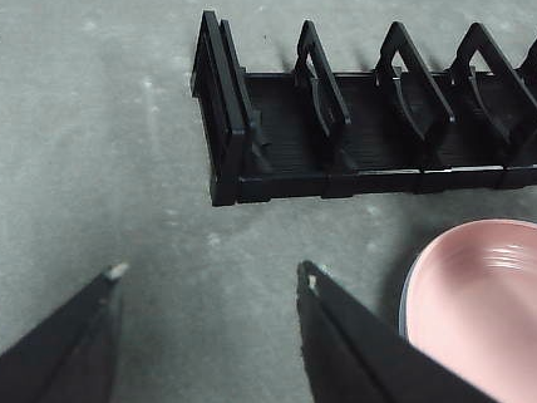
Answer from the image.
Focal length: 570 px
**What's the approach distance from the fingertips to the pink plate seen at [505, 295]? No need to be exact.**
9 inches

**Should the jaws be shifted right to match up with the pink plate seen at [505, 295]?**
yes

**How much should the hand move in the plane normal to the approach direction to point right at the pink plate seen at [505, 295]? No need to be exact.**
8 inches right, 6 inches down

